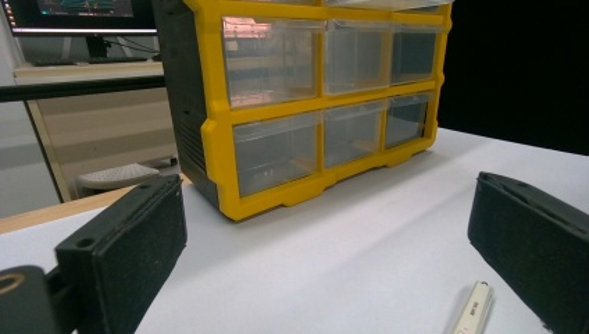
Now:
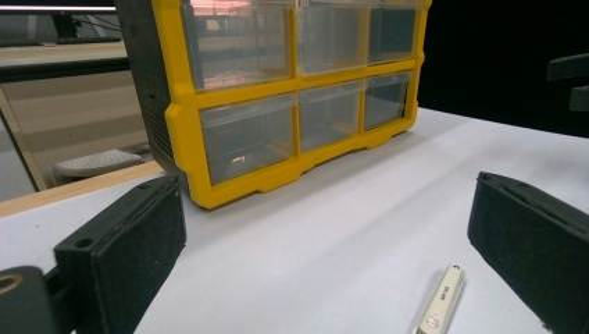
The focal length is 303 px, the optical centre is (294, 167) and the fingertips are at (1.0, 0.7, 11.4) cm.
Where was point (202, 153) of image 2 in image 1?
[233, 167]
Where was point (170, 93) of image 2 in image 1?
[206, 110]
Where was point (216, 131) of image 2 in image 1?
[245, 146]
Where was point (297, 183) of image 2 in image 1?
[320, 198]
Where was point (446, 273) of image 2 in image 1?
[474, 289]
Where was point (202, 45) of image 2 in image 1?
[230, 64]
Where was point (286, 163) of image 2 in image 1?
[310, 178]
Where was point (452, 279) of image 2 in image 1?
[480, 295]
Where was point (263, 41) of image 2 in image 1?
[290, 61]
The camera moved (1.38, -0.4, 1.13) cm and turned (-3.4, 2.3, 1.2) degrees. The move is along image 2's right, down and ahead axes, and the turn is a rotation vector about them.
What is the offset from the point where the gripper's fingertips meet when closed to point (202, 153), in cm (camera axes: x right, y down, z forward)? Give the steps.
Match in image 1: (233, 167)
Lens distortion: small
Without the rotation = (233, 167) rotated by (3.4, -2.3, -1.2) degrees = (220, 150)
Disparity in x = 220 − 202 = 18 px
Pixels from centre = 220 − 294 = -74 px
Depth = (focal length × move right − pixels from centre × move ahead) / disparity = (303 × 1.38 − (-74) × 1.13) / 18 = (418.14 − (-83.62)) / 18 = 501.76 / 18 = 27.9 cm
Right of the camera ≈ -8.6 cm
Down from the camera ≈ -1.2 cm
From the fingertips = (right, down, depth) − fingertips = (-8.6, -1.2, 27.9) − (1.0, 0.7, 11.4) = (-9.6, -1.9, 16.5) cm
Between the fingers? no
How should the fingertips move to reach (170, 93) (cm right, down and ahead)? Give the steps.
Match in image 1: (206, 110)
Lens distortion: small
Without the rotation = (206, 110) rotated by (3.4, -2.3, -1.2) degrees = (190, 92)
Disparity in x = 190 − 170 = 20 px
Pixels from centre = 190 − 294 = -104 px
Depth = (focal length × move right − pixels from centre × move ahead) / disparity = (303 × 1.38 − (-104) × 1.13) / 20 = (418.14 − (-117.52)) / 20 = 535.66 / 20 = 26.8 cm
Right of the camera = (x − centre x) × depth / focal length = (170 − 294) × 26.8 / 303 = -11.0 cm
Down from the camera = (y − centre y) × depth / focal length = (93 − 167) × 26.8 / 303 = -6.5 cm
From the fingertips = (right, down, depth) − fingertips = (-11.0, -6.5, 26.8) − (1.0, 0.7, 11.4) = (-12.0, -7.2, 15.4) cm
Between the fingers? no
